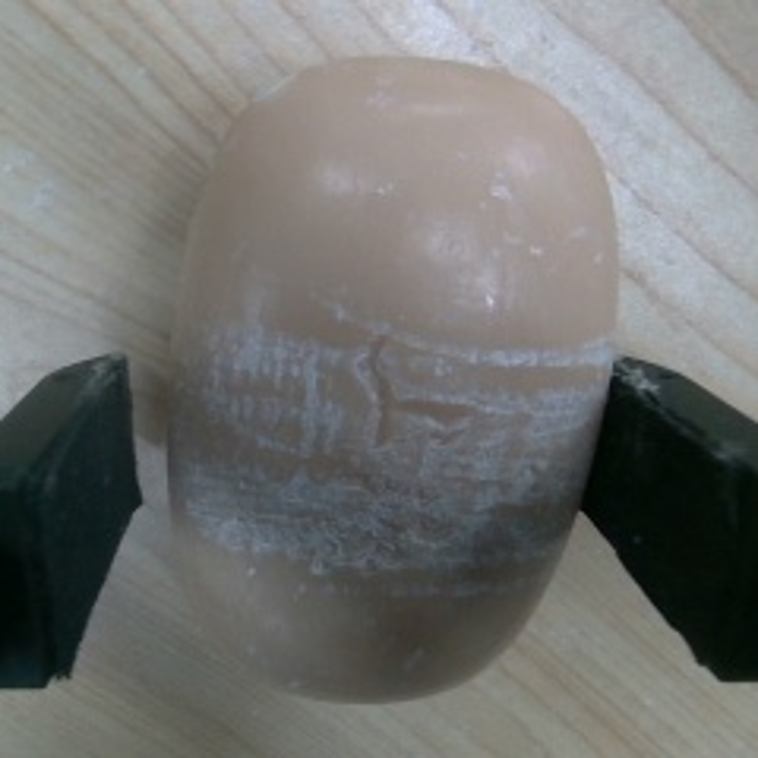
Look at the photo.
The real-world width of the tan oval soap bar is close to 4.8 cm.
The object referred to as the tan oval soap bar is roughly 7.3 cm long.
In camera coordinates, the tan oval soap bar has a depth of 6.9 cm.
